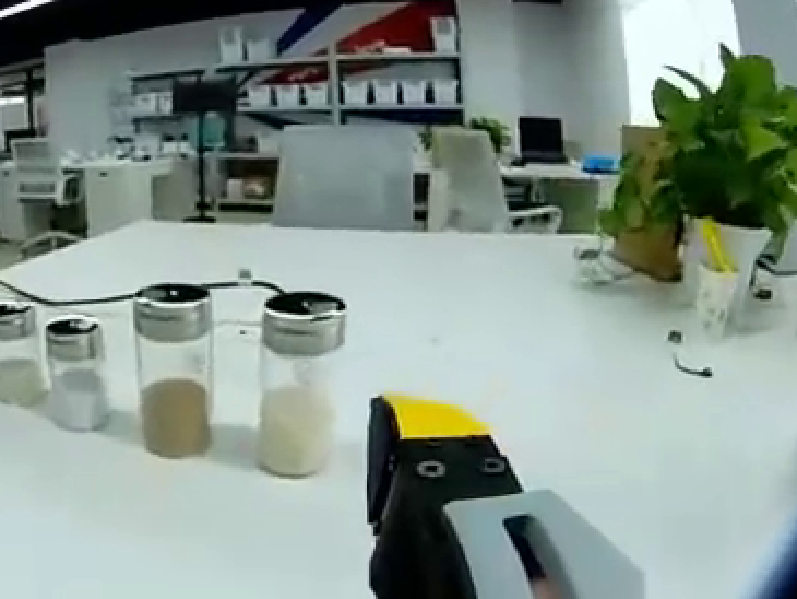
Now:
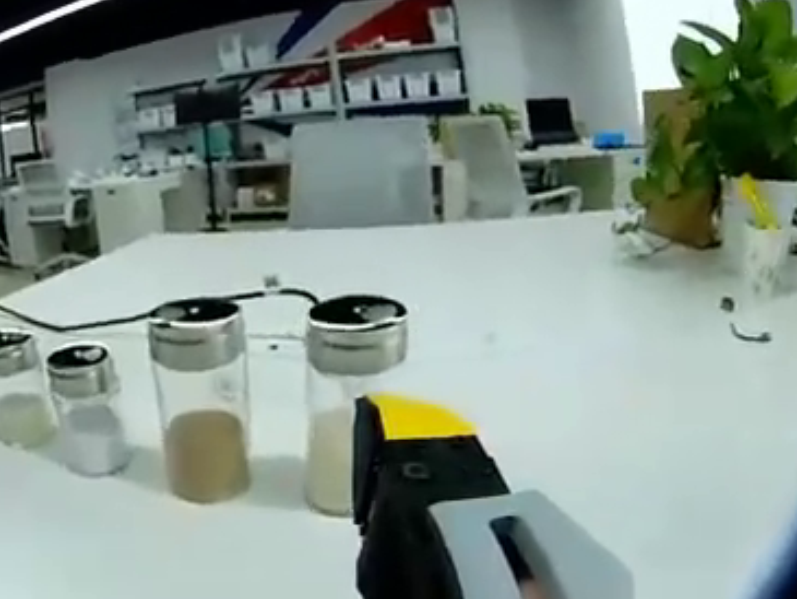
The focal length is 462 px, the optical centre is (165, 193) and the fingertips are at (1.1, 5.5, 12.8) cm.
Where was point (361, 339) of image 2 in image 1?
[306, 327]
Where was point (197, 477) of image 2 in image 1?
[167, 436]
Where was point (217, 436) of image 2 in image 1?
[185, 401]
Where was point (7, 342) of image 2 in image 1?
[10, 311]
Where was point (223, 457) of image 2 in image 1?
[190, 420]
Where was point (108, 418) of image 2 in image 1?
[94, 382]
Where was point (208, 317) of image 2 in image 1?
[184, 299]
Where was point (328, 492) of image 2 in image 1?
[278, 457]
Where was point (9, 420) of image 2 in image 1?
[7, 381]
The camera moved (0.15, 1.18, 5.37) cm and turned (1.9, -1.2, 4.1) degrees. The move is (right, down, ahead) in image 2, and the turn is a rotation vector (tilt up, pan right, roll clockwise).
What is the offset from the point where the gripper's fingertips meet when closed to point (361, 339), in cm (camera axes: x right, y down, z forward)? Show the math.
Same point in image 1: (306, 327)
Lens distortion: too large to triangulate
Depth ≈ 19.4 cm
Right of the camera ≈ 9.1 cm
Down from the camera ≈ 6.8 cm
From the fingertips = (right, down, depth) − fingertips = (9.1, 6.8, 19.4) − (1.1, 5.5, 12.8) = (8.0, 1.3, 6.6) cm
Would the fingertips close on that exact spot? no
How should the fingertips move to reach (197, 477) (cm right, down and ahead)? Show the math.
Same point in image 1: (167, 436)
Lens distortion: too large to triangulate
Depth ≈ 24.1 cm
Right of the camera ≈ 1.9 cm
Down from the camera ≈ 17.2 cm
From the fingertips = (right, down, depth) − fingertips = (1.9, 17.2, 24.1) − (1.1, 5.5, 12.8) = (0.8, 11.7, 11.3) cm
Would the fingertips close on that exact spot? no
